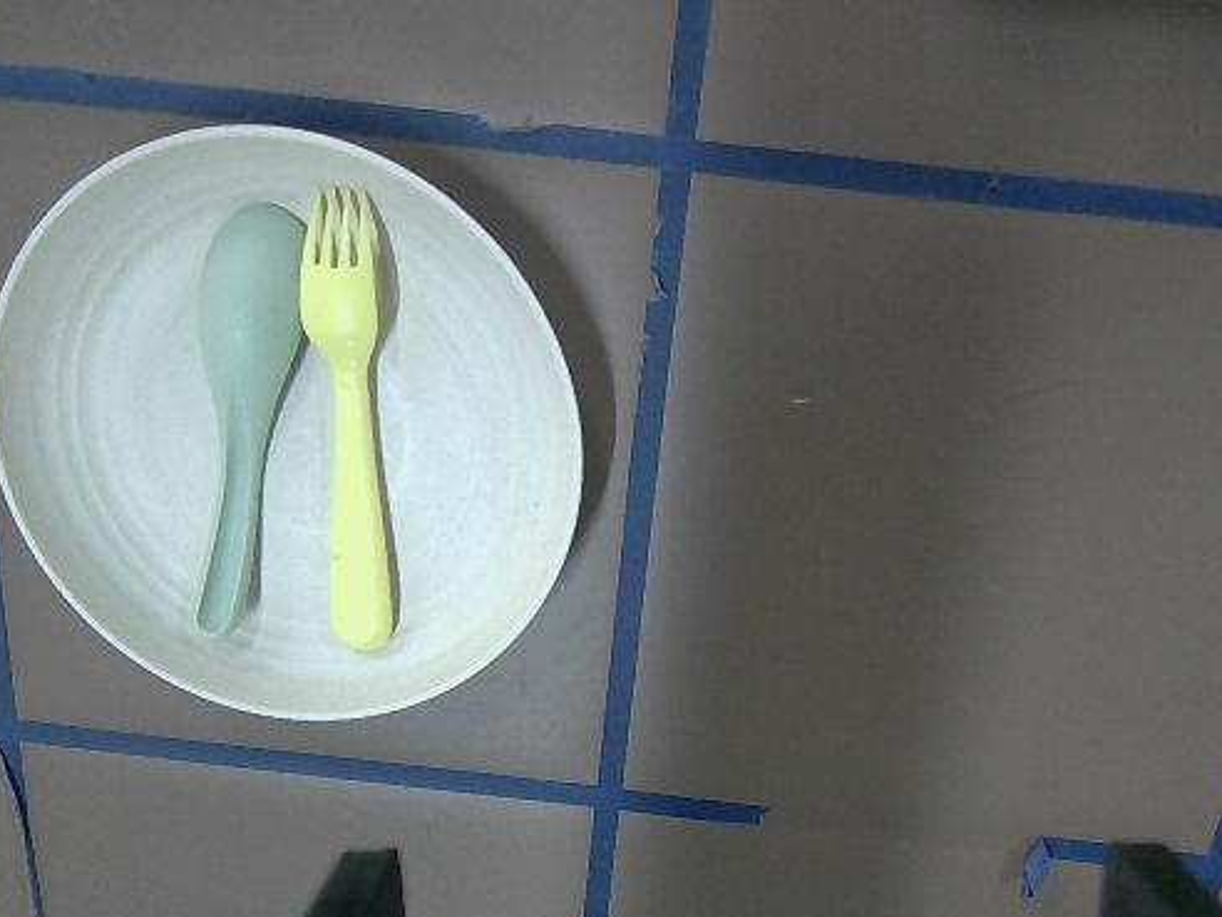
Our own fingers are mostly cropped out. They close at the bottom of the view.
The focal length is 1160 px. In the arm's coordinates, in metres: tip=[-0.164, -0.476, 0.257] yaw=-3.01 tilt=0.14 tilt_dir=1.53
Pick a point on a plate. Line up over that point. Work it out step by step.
Plate: at (100, 423)
Spot straight below the gripper: (732, 454)
Offset right in the image: about -0.217 m
Offset up in the image: about 0.014 m
Image right, in the arm's axes = (cos(yaw), sin(yaw)) = (cos(-3.01), sin(-3.01)) = (-0.991, -0.131)
Image up, in the arm's axes = (-sin(yaw), cos(yaw)) = (0.131, -0.991)
Move = offset right * image right + offset up * image up = -0.217 * (-0.991, -0.131) + 0.014 * (0.131, -0.991) = (0.217, 0.015) m
Goal = tip + move = (-0.164, -0.476) + (0.217, 0.015) = (0.053, -0.461) m
Length of the move = sqrt(0.217^2 + 0.015^2) = 0.218 m
Lined up already (within 0.02 m)? 0.218 >= 0.02, so no
